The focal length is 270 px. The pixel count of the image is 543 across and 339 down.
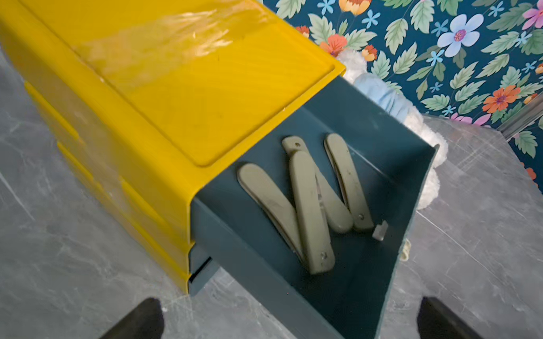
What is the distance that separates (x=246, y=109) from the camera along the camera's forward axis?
18.0cm

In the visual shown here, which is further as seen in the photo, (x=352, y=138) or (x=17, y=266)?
(x=17, y=266)

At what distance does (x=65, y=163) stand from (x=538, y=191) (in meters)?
0.96

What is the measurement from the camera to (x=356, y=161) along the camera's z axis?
11.09 inches

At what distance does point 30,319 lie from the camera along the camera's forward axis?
0.28 metres

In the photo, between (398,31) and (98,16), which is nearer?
(98,16)

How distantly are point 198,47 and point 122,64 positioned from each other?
53 millimetres

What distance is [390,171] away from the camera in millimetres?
275

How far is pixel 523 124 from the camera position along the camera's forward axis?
683 millimetres

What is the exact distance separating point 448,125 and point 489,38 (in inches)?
7.91

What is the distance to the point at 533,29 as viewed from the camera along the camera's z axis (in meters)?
0.51

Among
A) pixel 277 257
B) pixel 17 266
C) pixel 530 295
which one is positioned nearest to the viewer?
pixel 277 257

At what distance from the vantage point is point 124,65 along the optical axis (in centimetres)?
17.5

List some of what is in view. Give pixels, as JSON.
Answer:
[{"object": "teal drawer", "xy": [401, 209]}]

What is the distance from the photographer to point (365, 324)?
146 mm

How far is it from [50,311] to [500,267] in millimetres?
655

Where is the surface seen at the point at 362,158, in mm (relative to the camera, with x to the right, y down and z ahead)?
(101, -12, 286)

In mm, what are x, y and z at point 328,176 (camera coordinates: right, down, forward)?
(58, 6, 261)
